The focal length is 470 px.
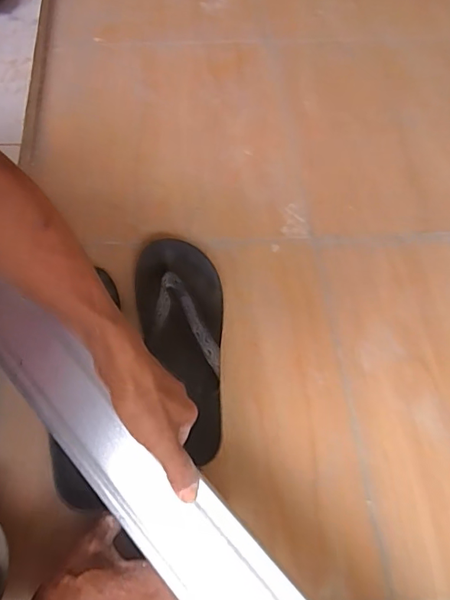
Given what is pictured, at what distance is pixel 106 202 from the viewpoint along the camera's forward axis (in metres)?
0.64

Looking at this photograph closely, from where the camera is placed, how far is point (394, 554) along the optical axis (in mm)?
523

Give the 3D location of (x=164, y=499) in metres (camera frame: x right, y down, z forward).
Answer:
(-0.052, 0.157, 0.398)

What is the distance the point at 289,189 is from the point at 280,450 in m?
0.34

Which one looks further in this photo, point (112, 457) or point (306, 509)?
point (306, 509)

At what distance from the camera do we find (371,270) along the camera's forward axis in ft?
2.08

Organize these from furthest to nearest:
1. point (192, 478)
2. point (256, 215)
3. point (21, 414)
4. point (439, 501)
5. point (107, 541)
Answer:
point (256, 215) → point (439, 501) → point (21, 414) → point (107, 541) → point (192, 478)

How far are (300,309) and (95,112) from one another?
1.421 feet

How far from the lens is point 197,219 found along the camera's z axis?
2.059ft

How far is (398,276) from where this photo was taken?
2.085 ft

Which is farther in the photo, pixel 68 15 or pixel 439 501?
pixel 68 15

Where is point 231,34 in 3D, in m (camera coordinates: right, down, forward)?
(0.011, -0.463, 0.770)

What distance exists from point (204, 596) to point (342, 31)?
2.711 ft

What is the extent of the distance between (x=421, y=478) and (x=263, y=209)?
0.35 m

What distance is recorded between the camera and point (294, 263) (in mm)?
629

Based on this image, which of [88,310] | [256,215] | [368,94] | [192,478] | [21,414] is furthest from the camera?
[368,94]

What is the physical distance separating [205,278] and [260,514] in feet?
0.85

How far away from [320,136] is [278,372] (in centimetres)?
35.8

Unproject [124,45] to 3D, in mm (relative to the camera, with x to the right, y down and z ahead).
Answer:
(-175, -444, 749)

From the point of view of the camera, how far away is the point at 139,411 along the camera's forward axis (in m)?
0.37

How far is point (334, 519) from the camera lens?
0.52m

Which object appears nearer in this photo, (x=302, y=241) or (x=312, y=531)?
(x=312, y=531)

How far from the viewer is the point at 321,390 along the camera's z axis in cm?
57.6
